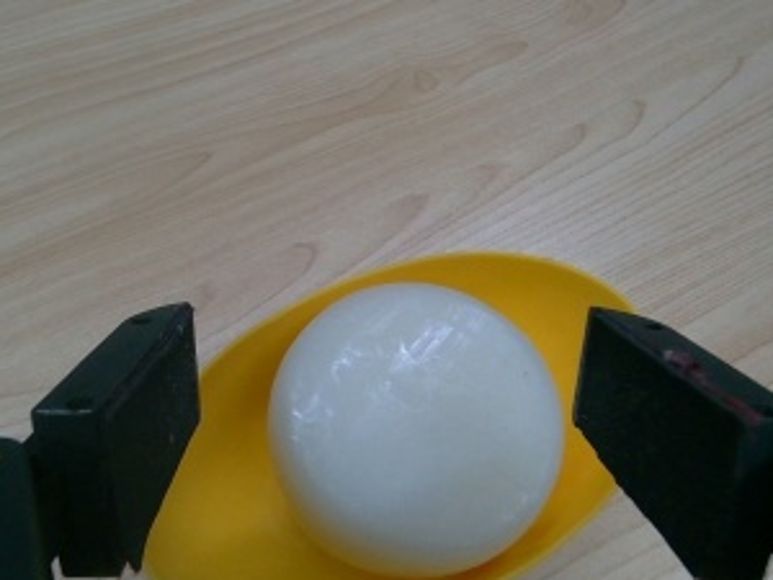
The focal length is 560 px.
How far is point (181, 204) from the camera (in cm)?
22.3
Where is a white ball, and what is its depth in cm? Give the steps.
Pixel: (418, 429)
Endpoints: (271, 430), (560, 430)
Size in pixels = 560 - 271 = 289 px
Physical size: about 6.1 cm
Distance = focal length * physical size / size in pixels = 560 * 6.1 / 289 = 11.8 cm
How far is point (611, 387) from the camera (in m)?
0.089
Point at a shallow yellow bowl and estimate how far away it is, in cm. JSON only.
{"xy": [235, 560], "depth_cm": 12.8}
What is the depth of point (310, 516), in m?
0.117
